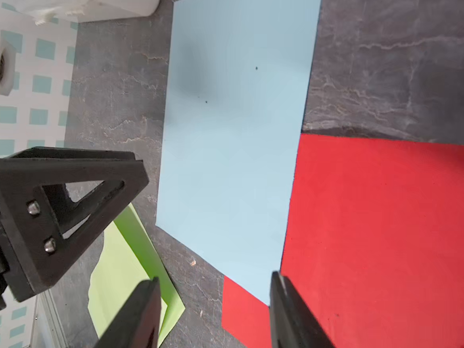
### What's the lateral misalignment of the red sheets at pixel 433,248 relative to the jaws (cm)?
Right: 10.2 centimetres.

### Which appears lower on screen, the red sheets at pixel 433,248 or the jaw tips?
The jaw tips.

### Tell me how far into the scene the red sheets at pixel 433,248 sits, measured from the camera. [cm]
12.2 centimetres.

